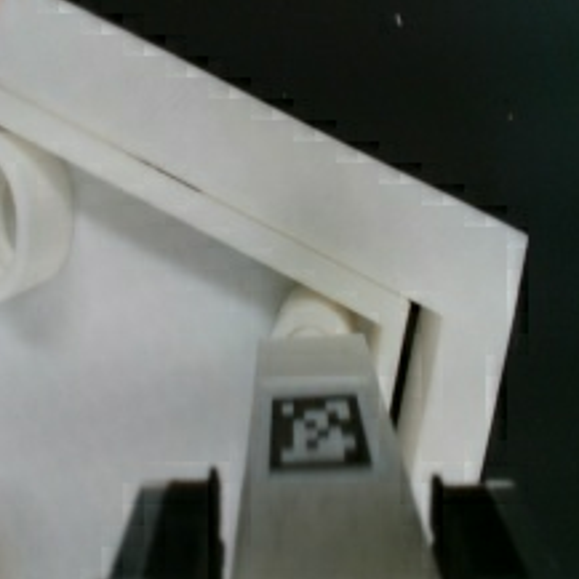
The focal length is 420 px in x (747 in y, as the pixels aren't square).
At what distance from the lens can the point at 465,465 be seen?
13.4 centimetres

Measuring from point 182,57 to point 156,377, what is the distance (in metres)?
0.070

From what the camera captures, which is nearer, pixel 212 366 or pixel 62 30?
pixel 62 30

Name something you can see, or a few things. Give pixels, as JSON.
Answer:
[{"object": "leg", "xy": [321, 420]}]

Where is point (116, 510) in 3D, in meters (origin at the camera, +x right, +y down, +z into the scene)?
(-0.072, 0.051, 0.176)

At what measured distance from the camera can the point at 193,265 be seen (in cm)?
16.2

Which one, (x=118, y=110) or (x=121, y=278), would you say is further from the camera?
(x=121, y=278)

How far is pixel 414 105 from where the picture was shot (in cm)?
15.2

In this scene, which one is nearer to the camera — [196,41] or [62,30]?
[62,30]

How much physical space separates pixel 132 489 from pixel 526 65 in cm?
17.6

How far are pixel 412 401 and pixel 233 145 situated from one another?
76 millimetres

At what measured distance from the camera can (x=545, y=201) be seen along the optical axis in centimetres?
15.0

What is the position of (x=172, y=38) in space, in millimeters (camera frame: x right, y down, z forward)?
(-44, -53, 158)

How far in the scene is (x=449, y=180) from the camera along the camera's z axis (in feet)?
0.501

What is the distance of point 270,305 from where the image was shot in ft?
0.528

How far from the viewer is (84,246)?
0.167 meters

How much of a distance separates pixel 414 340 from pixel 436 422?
18 millimetres

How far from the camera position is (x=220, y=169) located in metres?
0.133
